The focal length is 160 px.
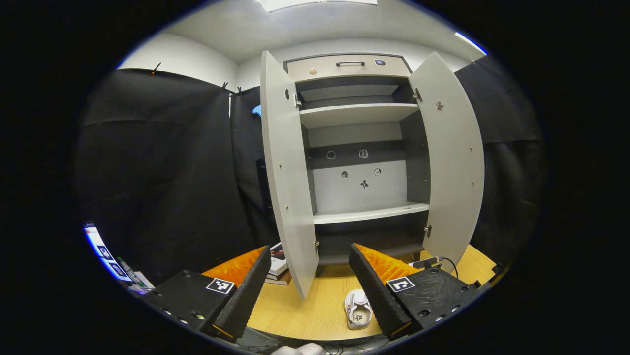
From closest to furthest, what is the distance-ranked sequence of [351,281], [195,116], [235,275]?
1. [235,275]
2. [351,281]
3. [195,116]

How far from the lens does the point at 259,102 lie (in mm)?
908

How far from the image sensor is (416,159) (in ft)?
1.78

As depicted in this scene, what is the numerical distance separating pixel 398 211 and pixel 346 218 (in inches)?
7.26

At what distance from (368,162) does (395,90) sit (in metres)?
0.42

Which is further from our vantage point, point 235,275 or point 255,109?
point 255,109

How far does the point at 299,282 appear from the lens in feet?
1.01

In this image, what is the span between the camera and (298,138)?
1.417 ft

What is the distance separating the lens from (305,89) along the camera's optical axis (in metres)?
0.52

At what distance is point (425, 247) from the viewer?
0.45m

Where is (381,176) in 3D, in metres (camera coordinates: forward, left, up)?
(0.682, -0.316, 0.014)

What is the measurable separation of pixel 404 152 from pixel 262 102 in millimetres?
660

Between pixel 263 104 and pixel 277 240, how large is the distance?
3.270 feet

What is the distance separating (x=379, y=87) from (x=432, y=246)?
2.453 feet

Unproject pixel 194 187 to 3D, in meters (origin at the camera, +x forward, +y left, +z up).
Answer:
(0.660, 0.632, -0.049)

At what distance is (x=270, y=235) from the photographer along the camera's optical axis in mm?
998

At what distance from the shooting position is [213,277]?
0.234 ft

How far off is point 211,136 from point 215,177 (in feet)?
0.93

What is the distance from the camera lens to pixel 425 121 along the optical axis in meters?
0.41

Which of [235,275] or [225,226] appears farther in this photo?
[225,226]

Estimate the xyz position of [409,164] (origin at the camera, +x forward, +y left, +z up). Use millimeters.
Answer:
(610, -431, 73)

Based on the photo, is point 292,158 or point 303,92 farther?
point 303,92

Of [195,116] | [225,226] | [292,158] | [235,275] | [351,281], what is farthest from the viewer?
[225,226]
